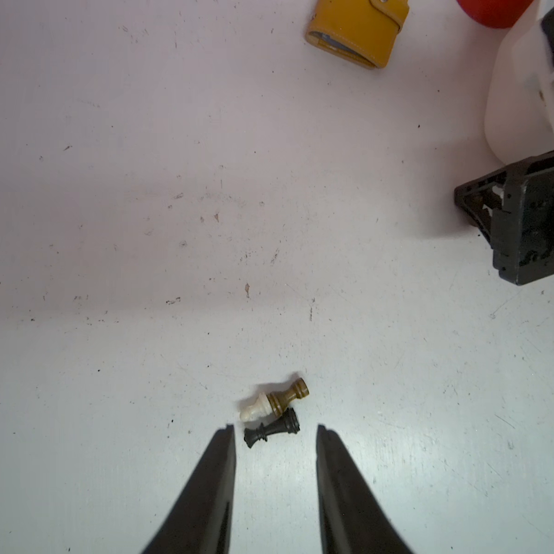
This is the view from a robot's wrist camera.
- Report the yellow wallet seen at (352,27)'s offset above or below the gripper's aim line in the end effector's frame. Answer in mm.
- Up: 146 millimeters.
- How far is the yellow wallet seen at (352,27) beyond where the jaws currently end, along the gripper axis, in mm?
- Approximately 276 millimeters.
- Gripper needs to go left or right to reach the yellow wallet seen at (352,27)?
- Right.
